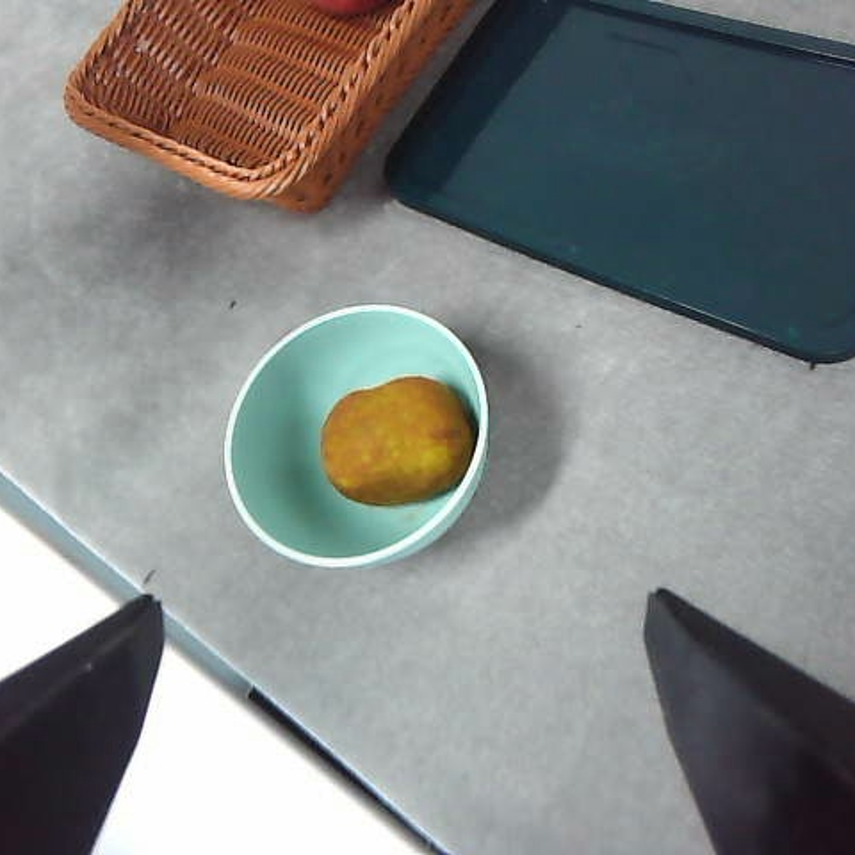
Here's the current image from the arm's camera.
* **the dark plate near (675,161) from gripper fingertips:** 352 millimetres
* **fingertips → the yellow-brown fruit near (394,440):** 224 millimetres
* **the bowl near (275,455) side relative to gripper (left/right):** left
